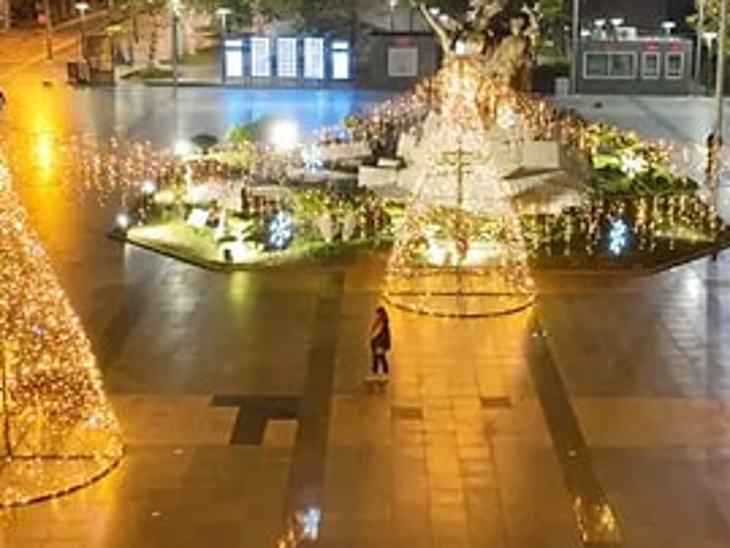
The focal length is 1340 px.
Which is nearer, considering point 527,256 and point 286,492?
point 286,492

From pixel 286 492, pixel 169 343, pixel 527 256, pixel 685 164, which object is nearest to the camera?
pixel 286 492

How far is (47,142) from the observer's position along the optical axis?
117ft

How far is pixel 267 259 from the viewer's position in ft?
75.6

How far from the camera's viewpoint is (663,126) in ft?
126

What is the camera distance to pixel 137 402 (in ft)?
54.6

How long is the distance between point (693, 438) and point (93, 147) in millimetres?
22805

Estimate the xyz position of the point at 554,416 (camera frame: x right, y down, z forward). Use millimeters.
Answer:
(2297, 1724, 16100)

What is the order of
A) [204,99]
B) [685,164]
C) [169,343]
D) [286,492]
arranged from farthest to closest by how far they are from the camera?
[204,99]
[685,164]
[169,343]
[286,492]

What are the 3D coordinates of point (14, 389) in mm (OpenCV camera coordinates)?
(-3965, 1305, 15723)

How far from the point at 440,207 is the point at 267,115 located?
1772cm

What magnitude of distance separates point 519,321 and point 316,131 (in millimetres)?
17357

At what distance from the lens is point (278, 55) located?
48.7m

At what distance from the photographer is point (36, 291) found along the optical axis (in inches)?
593

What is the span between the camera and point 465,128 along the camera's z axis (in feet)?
84.4

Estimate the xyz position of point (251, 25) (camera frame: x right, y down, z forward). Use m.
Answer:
(-4.70, -10.30, 55.75)

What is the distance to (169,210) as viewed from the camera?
2631 centimetres

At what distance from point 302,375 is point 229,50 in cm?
3329

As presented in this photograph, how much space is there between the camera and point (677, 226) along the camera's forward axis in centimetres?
2497

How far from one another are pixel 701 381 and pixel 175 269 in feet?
31.2

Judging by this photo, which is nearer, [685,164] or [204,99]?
[685,164]

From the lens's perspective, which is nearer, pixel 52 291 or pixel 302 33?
pixel 52 291

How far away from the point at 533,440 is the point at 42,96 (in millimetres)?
32948
